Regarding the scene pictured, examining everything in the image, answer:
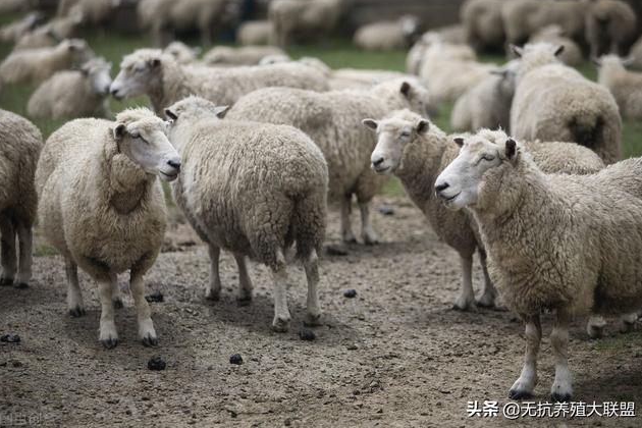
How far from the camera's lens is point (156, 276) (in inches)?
331

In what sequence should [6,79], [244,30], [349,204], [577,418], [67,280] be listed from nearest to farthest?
[577,418]
[67,280]
[349,204]
[6,79]
[244,30]

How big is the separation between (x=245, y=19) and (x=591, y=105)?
15.0 meters

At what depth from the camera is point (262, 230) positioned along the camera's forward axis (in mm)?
7020

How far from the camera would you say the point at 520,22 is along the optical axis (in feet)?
61.6

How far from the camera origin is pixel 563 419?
558 centimetres

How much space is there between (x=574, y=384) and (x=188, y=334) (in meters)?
2.73

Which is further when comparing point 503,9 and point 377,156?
point 503,9

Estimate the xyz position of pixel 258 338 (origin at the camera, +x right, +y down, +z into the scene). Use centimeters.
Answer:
(-45, 90, 700)

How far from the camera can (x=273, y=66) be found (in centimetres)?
1083

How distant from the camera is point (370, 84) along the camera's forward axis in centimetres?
1301

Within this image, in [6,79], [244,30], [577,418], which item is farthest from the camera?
[244,30]

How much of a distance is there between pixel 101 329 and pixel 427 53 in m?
11.9

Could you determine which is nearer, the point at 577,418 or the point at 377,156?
the point at 577,418

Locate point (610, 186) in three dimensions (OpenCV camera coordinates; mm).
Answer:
(1842, -172, 6180)

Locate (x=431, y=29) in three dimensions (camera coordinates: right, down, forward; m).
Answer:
(2.48, -4.14, 21.79)

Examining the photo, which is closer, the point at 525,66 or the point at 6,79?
the point at 525,66

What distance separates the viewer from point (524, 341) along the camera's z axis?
23.2 feet

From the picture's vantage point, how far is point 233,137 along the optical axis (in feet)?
24.5

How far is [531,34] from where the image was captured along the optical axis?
1883 centimetres

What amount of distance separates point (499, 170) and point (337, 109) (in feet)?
12.4

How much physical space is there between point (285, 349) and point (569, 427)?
2.15 m

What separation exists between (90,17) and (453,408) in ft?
58.2
